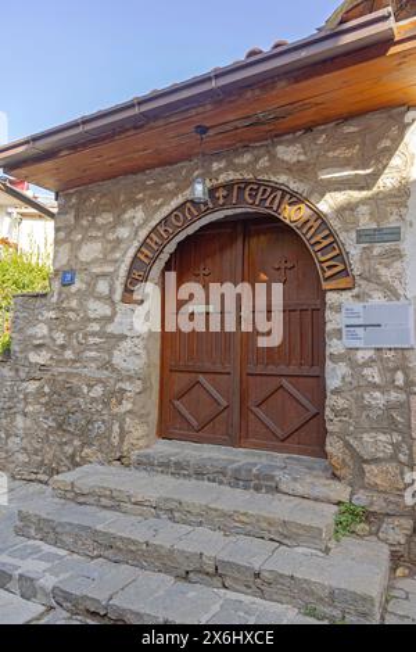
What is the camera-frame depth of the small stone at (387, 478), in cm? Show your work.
Edge pixels: (364, 475), (405, 475)
Physical size across the line of sight ≈ 25.8 cm
Size in the image = 405 - 364 = 41 px
Focal length ≈ 430 px
Distance from the camera = focal length × physical size / size in the image = 430 × 25.8 / 41 = 270.6 cm
